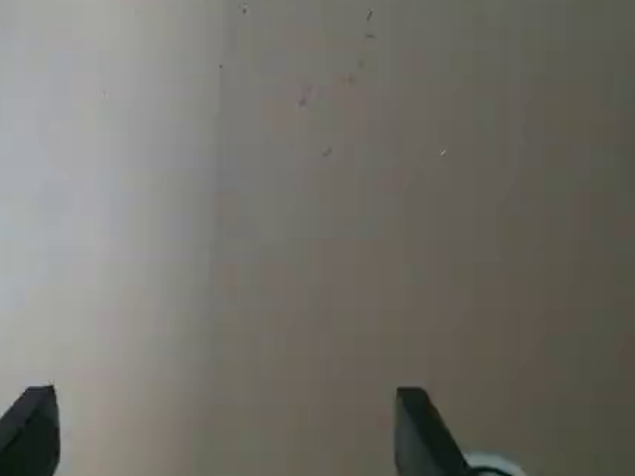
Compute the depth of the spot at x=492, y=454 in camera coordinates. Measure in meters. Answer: 0.645 m
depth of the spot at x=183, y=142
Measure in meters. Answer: 0.544 m
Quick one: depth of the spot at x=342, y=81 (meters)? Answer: 0.538 m
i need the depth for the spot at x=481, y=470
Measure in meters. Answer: 0.106 m
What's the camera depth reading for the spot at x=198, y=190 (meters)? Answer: 0.557 m
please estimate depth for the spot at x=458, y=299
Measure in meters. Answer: 0.599 m
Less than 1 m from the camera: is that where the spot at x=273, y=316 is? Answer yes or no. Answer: yes
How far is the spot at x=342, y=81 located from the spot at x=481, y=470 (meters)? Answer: 0.471 m
